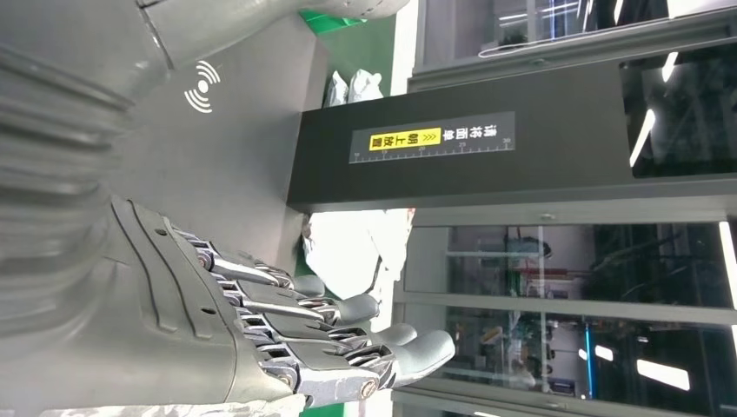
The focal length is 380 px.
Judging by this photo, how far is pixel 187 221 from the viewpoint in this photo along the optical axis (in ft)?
1.189

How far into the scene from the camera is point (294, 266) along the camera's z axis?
52.0 cm

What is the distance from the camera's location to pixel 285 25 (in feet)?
1.720
